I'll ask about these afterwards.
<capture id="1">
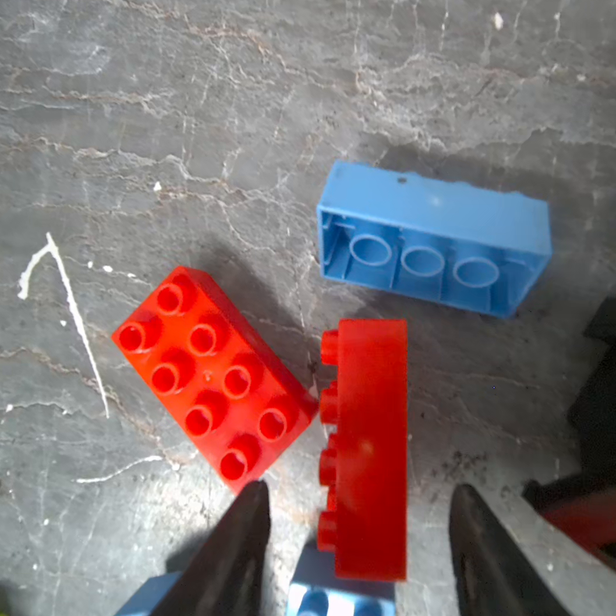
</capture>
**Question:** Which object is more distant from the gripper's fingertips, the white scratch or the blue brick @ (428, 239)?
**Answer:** The white scratch.

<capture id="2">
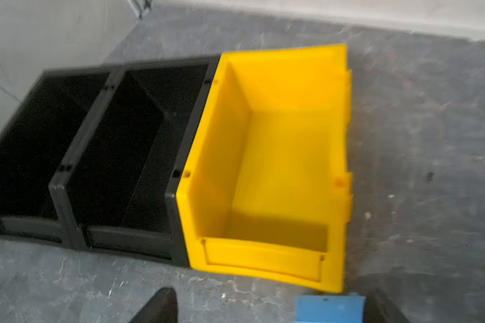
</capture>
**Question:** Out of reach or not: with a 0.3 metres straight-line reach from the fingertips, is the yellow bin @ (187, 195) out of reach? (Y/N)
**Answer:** N.

